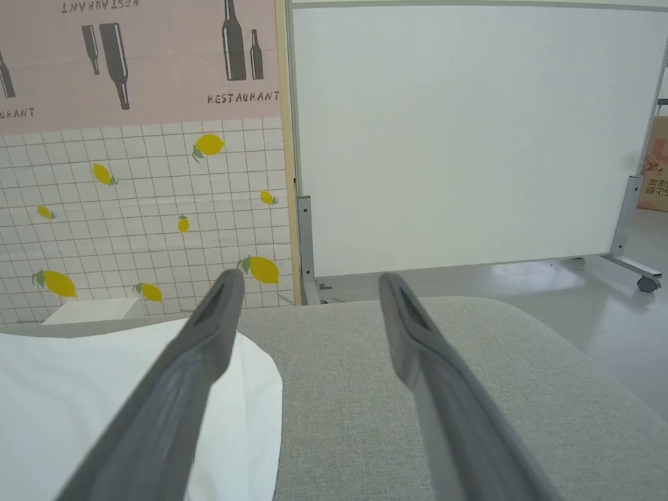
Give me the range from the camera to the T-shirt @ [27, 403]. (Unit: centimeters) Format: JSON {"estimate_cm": 27.9}
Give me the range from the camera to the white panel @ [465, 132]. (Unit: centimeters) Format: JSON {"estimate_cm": 107.7}
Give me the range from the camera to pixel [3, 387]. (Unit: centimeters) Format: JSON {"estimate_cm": 29.4}
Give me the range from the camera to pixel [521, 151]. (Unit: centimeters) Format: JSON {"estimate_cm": 112.8}
